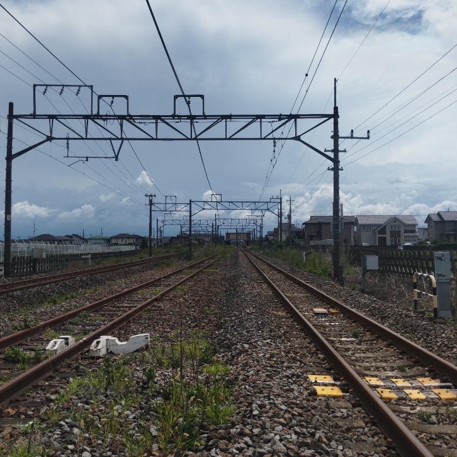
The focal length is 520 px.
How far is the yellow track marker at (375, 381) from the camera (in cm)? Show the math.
Edge pixels: (364, 378), (384, 383)
Physical size parallel to the image plane: about 26.8 cm
Size in pixels = sqrt((384 - 364)^2 + (383 - 378)^2) = 21 px
Distance = focal length * physical size / size in pixels = 520 * 26.8 / 21 = 663.6 cm
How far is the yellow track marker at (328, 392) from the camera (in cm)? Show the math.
Edge pixels: (315, 391), (342, 392)
Physical size parallel to the image plane: about 30.8 cm
Size in pixels = sqrt((342 - 315)^2 + (392 - 391)^2) = 27 px
Distance = focal length * physical size / size in pixels = 520 * 30.8 / 27 = 593.2 cm
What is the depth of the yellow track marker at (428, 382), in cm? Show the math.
Edge pixels: (417, 381), (440, 381)
Physical size parallel to the image plane: about 28.2 cm
Size in pixels = 440 - 417 = 23 px
Distance = focal length * physical size / size in pixels = 520 * 28.2 / 23 = 637.6 cm
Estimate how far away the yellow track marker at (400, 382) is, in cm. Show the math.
Edge pixels: (390, 378), (411, 386)
Physical size parallel to the image plane: about 28.1 cm
Size in pixels = sqrt((411 - 390)^2 + (386 - 378)^2) = 22 px
Distance = focal length * physical size / size in pixels = 520 * 28.1 / 22 = 664.2 cm
